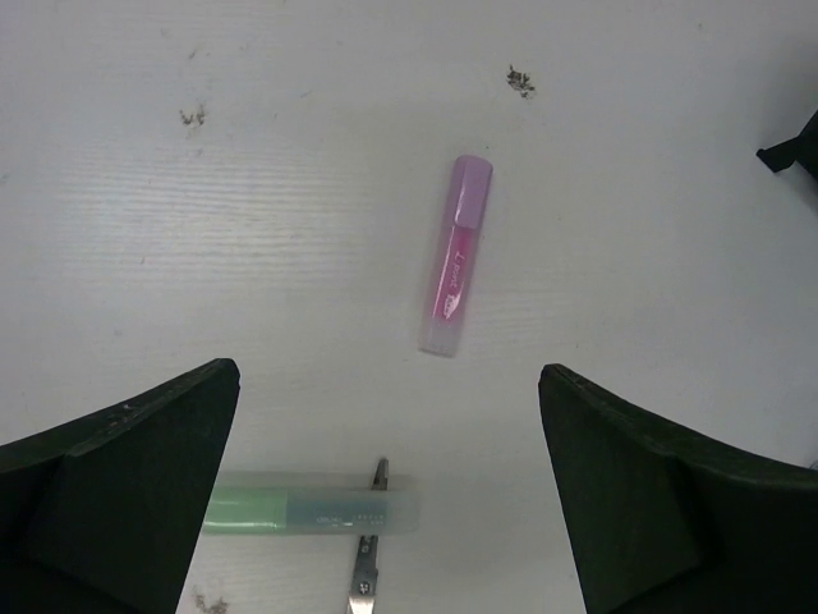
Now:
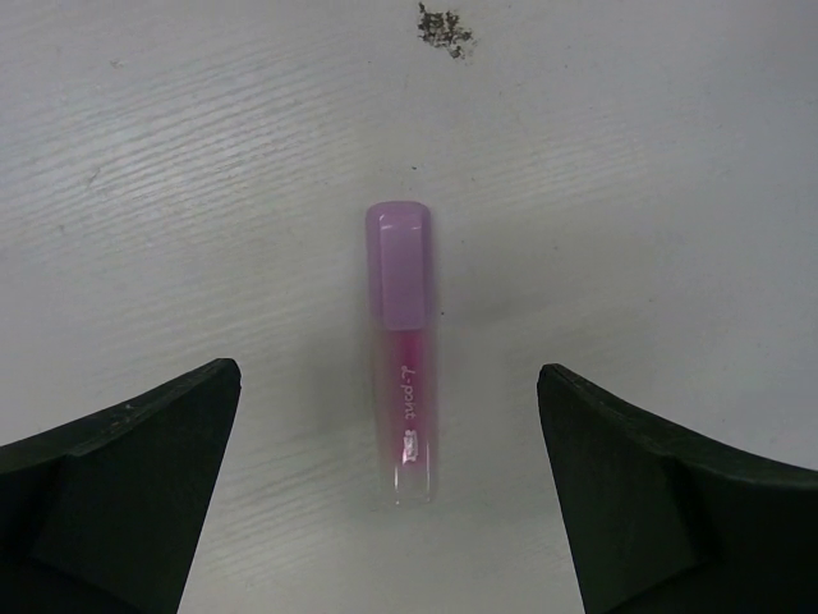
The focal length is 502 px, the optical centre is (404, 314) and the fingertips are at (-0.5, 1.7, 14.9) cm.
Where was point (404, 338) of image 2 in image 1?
[462, 234]
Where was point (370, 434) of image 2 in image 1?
[419, 299]
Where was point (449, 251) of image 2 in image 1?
[498, 199]
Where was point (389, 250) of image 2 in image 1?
[468, 178]
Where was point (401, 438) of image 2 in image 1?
[444, 299]
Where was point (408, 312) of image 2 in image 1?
[470, 217]
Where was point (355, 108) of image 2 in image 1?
[461, 105]
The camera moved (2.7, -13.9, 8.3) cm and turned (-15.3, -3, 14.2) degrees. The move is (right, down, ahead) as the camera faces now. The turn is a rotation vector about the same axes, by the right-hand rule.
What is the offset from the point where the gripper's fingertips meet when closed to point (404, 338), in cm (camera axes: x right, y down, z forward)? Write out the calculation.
Same point in image 1: (462, 234)
Lens distortion: small
With the camera's turn undone = (462, 234) rotated by (15.3, 3, -14.2) degrees = (454, 70)
Disparity in y = 70 − 338 = -268 px
Pixels from centre = 70 − 314 = -244 px
Depth = (focal length × move down − pixels from centre × move ahead) / disparity = (502 × (-13.9) − (-244) × 8.3) / (-268) = (-6977.8 − (-2025.2)) / (-268) = -4952.6 / (-268) = 18.5 cm
Right of the camera = (x − centre x) × depth / focal length = (404 − 404) × 18.5 / 502 = 0.0 cm
Down from the camera = (y − centre y) × depth / focal length = (338 − 314) × 18.5 / 502 = 0.9 cm
Offset = (right, down, depth) − fingertips = (0.0, 0.9, 18.5) − (-0.5, 1.7, 14.9) = (0.5, -0.8, 3.6) cm
Between the fingers? no
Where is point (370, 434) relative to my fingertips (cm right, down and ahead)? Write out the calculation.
Same point in image 1: (419, 299)
Lens distortion: small
With the camera's turn undone = (419, 299) rotated by (15.3, 3, -14.2) degrees = (425, 155)
Disparity in y = 155 − 434 = -279 px
Pixels from centre = 155 − 314 = -159 px
Depth = (focal length × move down − pixels from centre × move ahead) / disparity = (502 × (-13.9) − (-159) × 8.3) / (-279) = (-6977.8 − (-1319.7)) / (-279) = -5658.1 / (-279) = 20.3 cm
Right of the camera = (x − centre x) × depth / focal length = (370 − 404) × 20.3 / 502 = -1.4 cm
Down from the camera = (y − centre y) × depth / focal length = (434 − 314) × 20.3 / 502 = 4.9 cm
Offset = (right, down, depth) − fingertips = (-1.4, 4.9, 20.3) − (-0.5, 1.7, 14.9) = (-0.9, 3.2, 5.4) cm
Between the fingers? no
